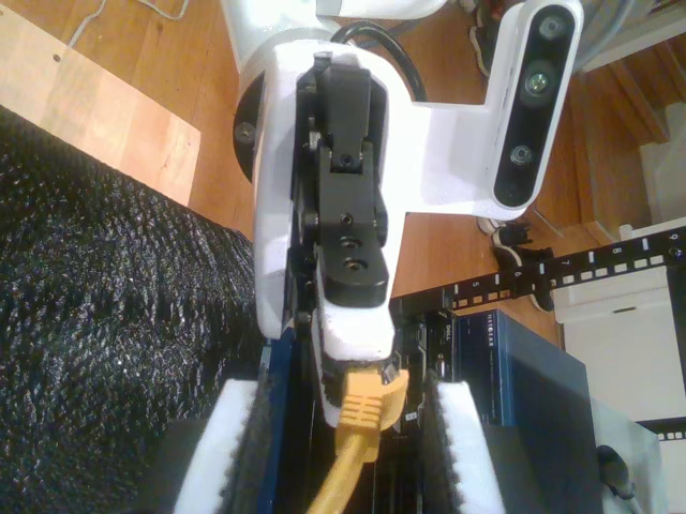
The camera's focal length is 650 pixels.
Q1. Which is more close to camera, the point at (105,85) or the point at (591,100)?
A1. the point at (105,85)

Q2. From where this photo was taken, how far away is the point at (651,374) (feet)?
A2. 8.4 feet

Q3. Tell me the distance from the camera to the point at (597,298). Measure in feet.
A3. 9.3 feet

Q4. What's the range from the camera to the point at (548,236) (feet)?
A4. 10.0 feet

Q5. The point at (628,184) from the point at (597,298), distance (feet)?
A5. 3.7 feet

